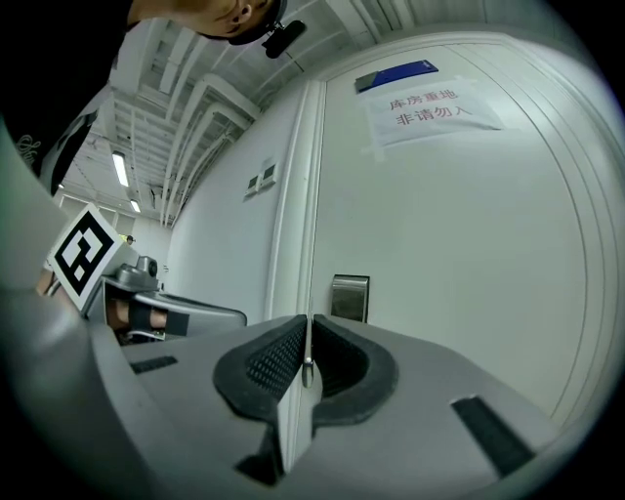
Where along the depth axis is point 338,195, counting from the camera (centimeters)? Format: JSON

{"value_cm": 32.3}

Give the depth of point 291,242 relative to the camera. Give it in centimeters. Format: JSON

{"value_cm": 35.4}

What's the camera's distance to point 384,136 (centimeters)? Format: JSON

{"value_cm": 27.6}

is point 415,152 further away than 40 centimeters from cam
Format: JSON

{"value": false}

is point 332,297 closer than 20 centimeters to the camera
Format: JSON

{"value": false}

